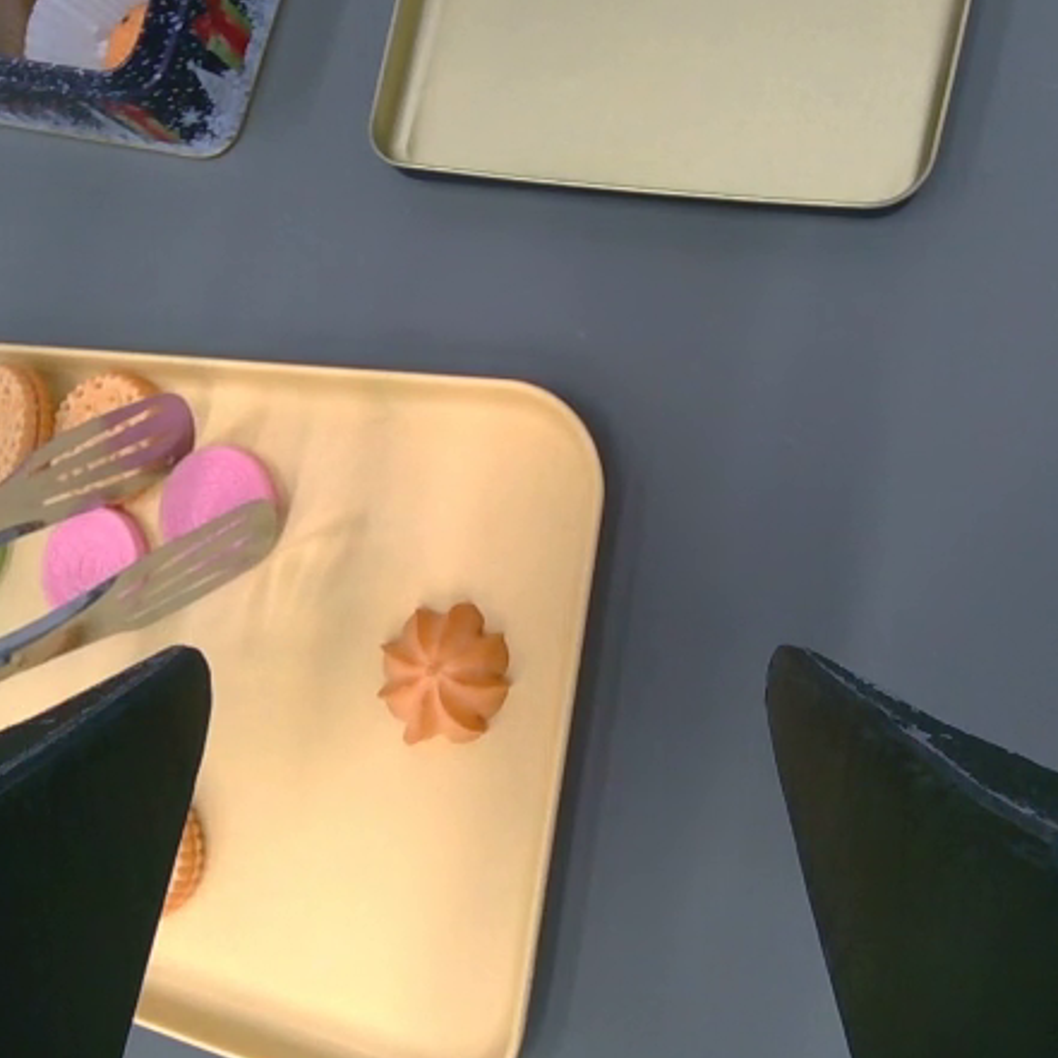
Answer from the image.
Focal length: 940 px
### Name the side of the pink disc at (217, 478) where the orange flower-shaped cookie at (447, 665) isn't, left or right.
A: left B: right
A

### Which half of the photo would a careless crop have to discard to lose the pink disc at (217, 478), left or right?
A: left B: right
A

